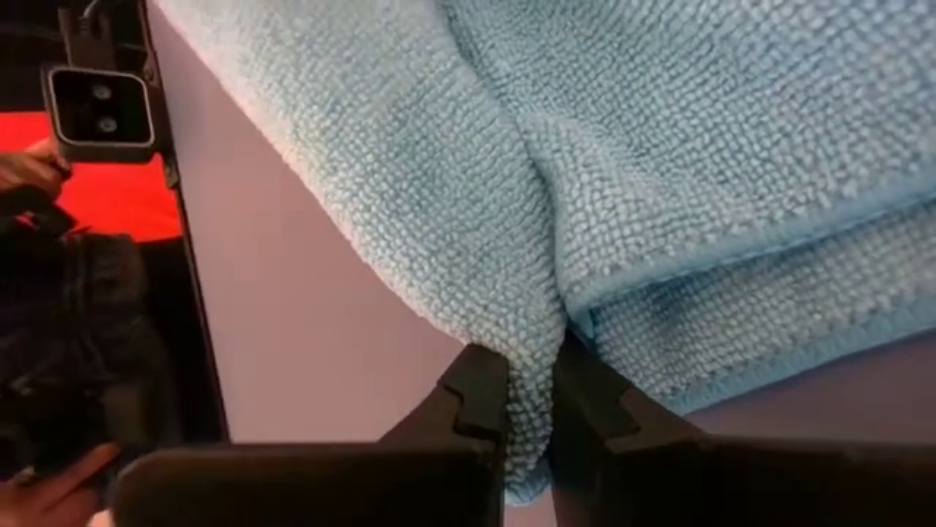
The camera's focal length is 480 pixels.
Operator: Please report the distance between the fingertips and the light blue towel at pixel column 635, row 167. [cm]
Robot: 4.7 cm
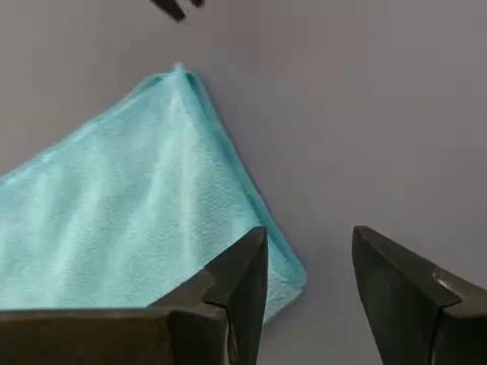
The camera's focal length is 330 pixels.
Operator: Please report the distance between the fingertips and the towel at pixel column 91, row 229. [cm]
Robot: 12.7 cm
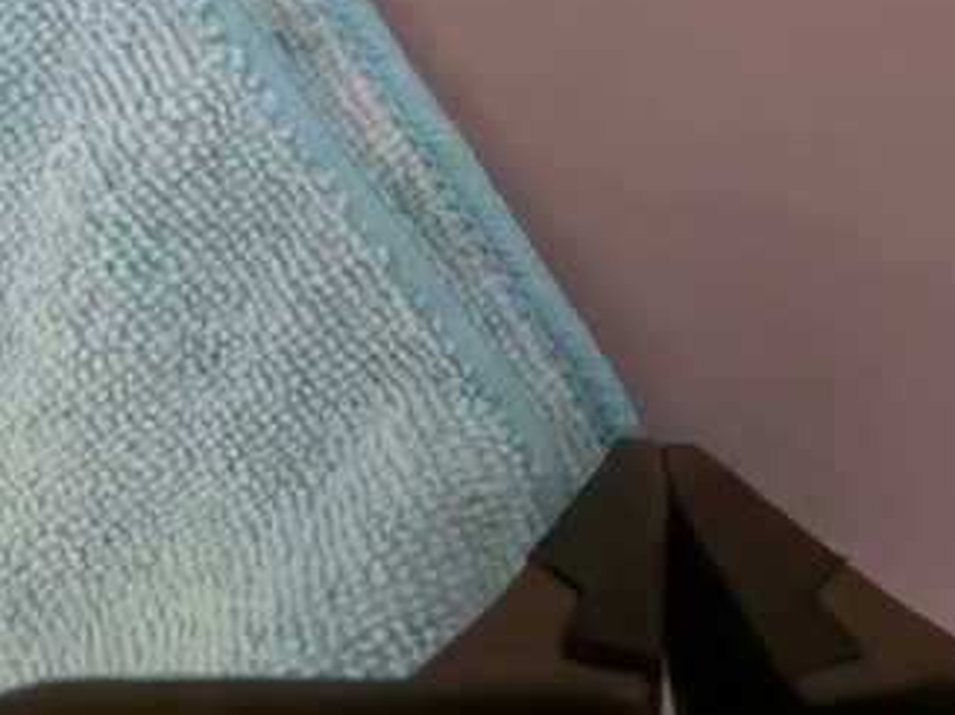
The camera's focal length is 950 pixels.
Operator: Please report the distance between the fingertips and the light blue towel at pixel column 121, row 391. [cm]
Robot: 6.7 cm
